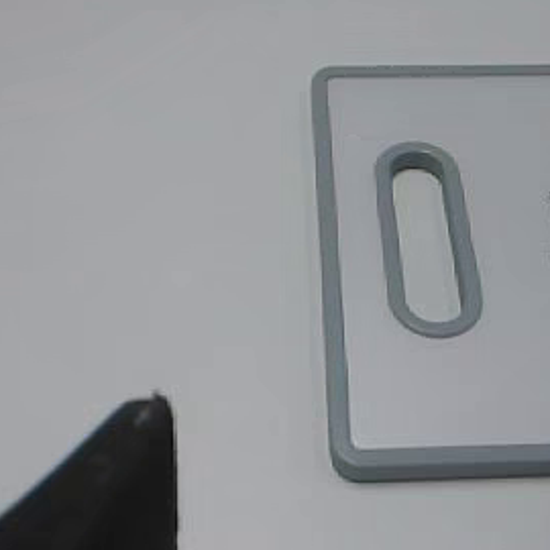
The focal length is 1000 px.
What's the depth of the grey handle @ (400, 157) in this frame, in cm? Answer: 48.4 centimeters.
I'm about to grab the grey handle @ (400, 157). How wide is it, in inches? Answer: 1.5 inches.
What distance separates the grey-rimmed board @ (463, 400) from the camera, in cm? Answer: 39.7 centimeters.
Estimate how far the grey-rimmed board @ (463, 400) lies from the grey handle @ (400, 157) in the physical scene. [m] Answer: 0.135 meters.
